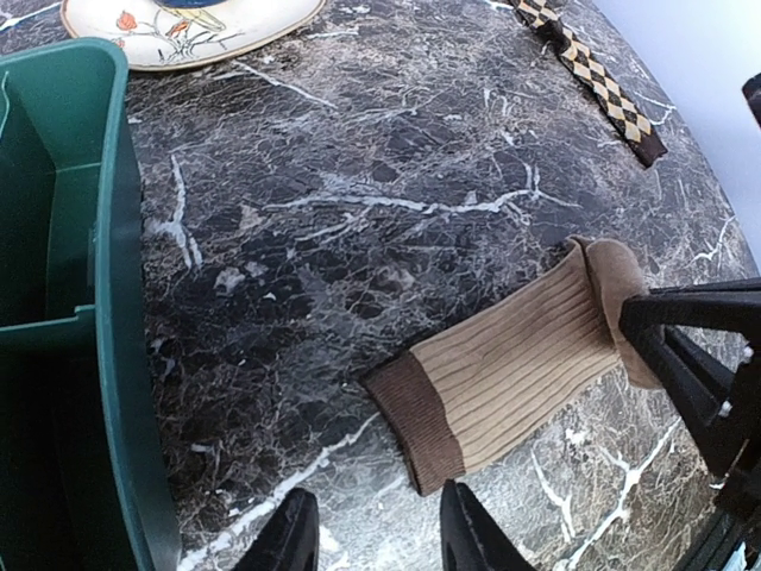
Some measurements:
the tan sock at (464, 397) forward separation from fingertips along the tool axis: 4.0 in.
required fingertip move to reach the green tray at (86, 502): Left by 5.3 in, down by 2.5 in and forward by 1.0 in.
hand lateral shift for the tan sock at (464, 397): Right by 1.8 in.
